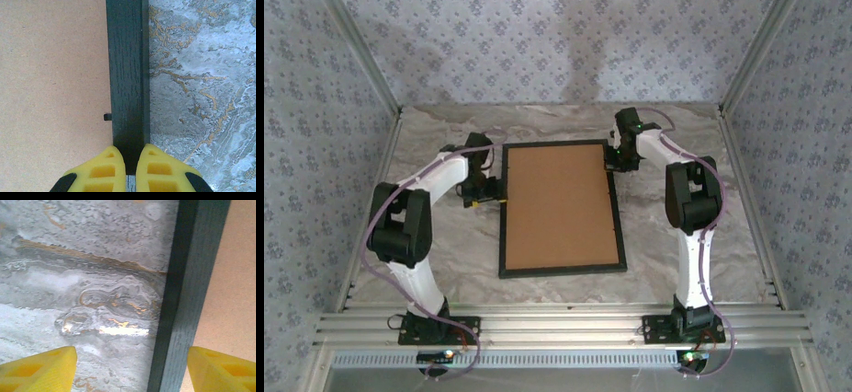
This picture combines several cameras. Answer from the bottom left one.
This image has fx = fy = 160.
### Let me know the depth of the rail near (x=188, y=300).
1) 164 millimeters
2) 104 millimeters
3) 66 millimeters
2

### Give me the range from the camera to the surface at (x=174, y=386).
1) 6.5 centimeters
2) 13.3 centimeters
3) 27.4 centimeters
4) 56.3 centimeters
2

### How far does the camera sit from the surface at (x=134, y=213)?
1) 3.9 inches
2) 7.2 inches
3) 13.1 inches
1

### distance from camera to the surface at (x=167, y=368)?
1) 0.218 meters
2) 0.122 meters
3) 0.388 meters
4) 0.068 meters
2

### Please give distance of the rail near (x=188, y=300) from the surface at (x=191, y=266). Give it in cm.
2.2 centimeters

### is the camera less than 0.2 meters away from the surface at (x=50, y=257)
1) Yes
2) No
1

